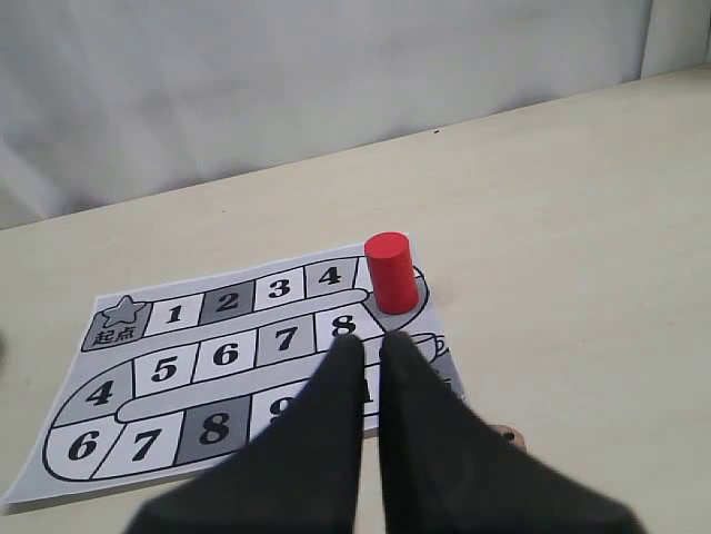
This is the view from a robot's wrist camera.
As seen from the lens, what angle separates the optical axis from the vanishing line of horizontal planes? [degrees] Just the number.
35

